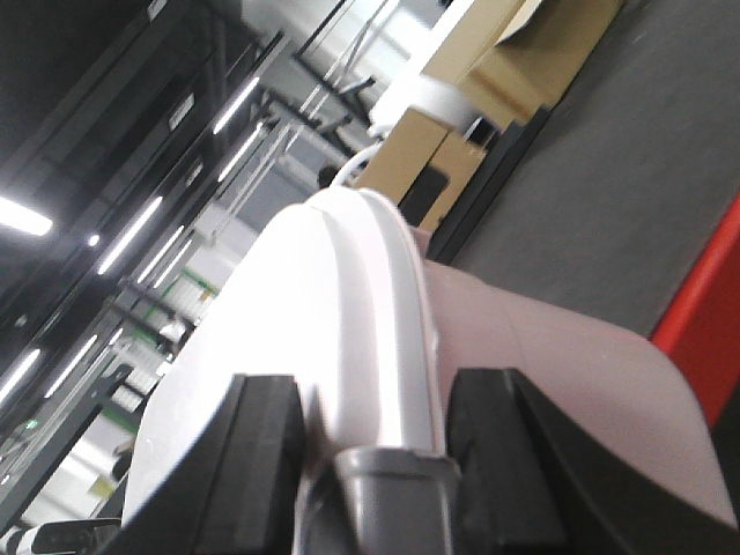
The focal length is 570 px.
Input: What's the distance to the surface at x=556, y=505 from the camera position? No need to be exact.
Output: 7 centimeters
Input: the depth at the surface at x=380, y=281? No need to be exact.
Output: 15 centimeters
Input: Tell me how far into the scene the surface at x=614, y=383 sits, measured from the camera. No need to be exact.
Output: 19 centimeters
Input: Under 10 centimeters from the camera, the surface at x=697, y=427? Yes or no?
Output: no
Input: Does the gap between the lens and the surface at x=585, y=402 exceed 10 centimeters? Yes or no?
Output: yes
